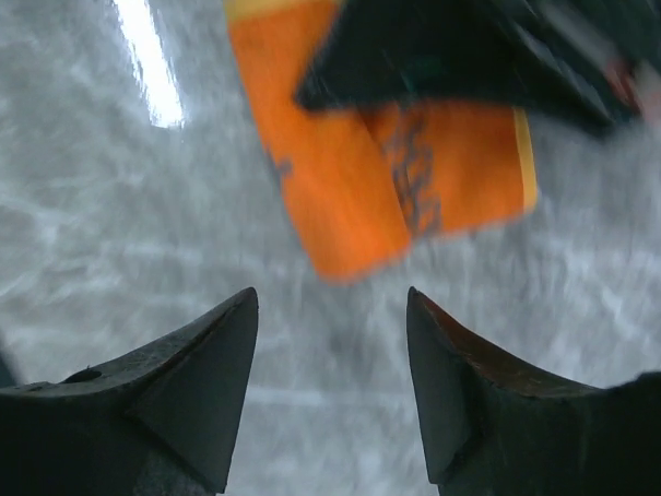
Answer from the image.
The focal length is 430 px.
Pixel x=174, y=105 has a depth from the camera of 0.211 m.
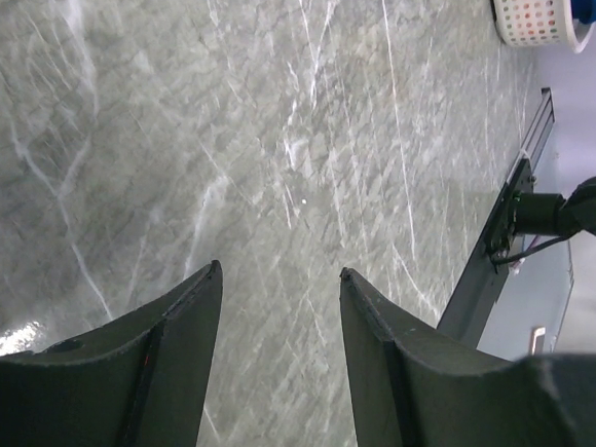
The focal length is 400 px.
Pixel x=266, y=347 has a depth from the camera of 0.270 m.
